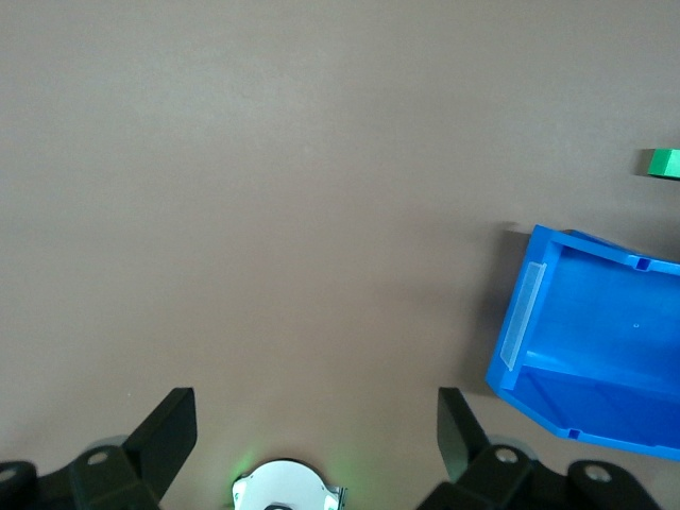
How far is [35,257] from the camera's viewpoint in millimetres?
650

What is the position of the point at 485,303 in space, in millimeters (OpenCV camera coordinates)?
(216, 67, 625)

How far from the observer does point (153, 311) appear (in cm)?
66.1

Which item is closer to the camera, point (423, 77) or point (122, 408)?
point (423, 77)

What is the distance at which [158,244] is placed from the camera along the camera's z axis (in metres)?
0.633

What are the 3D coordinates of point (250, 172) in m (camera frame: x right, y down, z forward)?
(-0.134, -0.126, 0.598)

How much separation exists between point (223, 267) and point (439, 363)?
37.2 centimetres

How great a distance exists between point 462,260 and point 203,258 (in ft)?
1.291

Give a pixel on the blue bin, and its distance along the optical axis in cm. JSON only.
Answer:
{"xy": [532, 309], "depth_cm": 54.2}

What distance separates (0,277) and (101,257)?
17.9 centimetres

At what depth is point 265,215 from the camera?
612mm

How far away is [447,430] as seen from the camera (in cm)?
13.7

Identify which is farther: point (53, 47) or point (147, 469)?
point (53, 47)

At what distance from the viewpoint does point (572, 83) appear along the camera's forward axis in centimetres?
54.2

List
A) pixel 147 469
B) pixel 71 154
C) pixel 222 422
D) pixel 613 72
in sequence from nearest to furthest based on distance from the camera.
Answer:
1. pixel 147 469
2. pixel 613 72
3. pixel 71 154
4. pixel 222 422

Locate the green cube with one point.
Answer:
(665, 163)

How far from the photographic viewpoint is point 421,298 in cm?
62.9

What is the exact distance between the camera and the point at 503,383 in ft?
1.904

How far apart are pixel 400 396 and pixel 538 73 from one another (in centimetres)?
51.7
